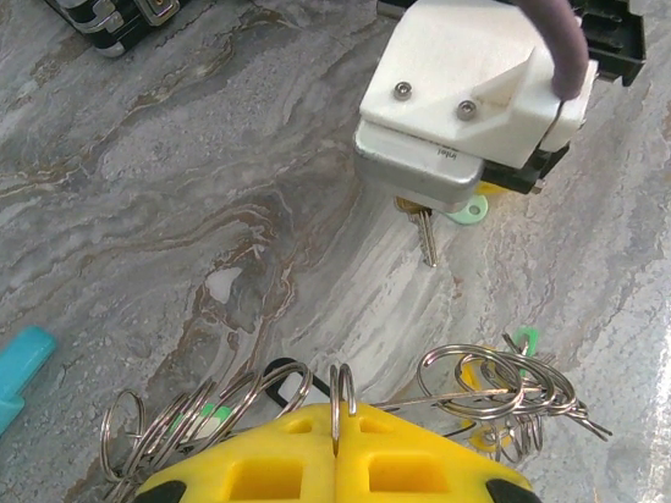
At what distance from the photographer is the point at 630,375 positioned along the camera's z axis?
8.61 inches

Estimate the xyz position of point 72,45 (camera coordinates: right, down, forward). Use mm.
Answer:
(-202, -158, 361)

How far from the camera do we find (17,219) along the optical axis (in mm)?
307

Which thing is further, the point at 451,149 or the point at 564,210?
the point at 564,210

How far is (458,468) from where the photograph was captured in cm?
6.7

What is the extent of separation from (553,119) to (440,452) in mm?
86

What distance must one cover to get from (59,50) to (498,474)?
42.2 cm

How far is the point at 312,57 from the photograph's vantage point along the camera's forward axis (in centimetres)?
31.9

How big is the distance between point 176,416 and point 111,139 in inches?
7.63

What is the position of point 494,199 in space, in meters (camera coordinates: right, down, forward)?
(0.086, -0.028, 0.261)

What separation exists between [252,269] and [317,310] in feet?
0.148

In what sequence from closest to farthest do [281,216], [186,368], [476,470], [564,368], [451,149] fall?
[476,470]
[451,149]
[564,368]
[186,368]
[281,216]

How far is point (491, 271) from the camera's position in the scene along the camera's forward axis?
0.809 feet

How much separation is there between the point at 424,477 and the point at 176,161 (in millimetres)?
275

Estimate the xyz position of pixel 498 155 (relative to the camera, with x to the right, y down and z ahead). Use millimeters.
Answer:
(47, -28, 138)

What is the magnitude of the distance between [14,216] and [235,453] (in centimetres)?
31.3

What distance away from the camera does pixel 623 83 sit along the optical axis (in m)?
0.171

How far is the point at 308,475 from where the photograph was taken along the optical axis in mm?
66

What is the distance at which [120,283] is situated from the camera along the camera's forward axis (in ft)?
0.910

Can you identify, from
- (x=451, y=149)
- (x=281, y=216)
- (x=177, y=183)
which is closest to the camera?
(x=451, y=149)

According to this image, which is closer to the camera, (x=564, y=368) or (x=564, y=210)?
(x=564, y=368)

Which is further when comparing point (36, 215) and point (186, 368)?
point (36, 215)

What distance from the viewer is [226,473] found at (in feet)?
0.221
